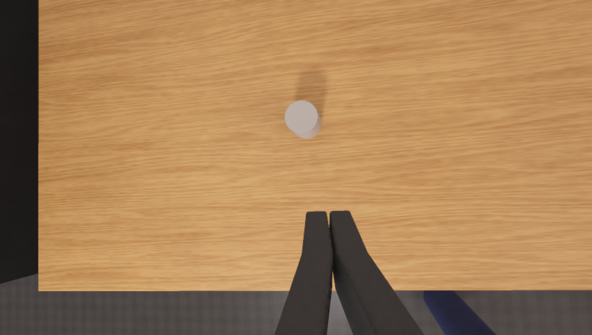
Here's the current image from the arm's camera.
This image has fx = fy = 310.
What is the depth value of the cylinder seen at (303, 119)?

315 millimetres

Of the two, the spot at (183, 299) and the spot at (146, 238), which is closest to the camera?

the spot at (146, 238)

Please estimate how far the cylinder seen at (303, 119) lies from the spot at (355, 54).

102 millimetres

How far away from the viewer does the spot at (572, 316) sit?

883 millimetres

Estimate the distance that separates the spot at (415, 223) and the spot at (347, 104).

145 millimetres

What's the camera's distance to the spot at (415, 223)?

325 millimetres

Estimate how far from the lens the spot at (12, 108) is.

533 millimetres

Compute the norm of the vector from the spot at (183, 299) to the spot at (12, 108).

795 millimetres

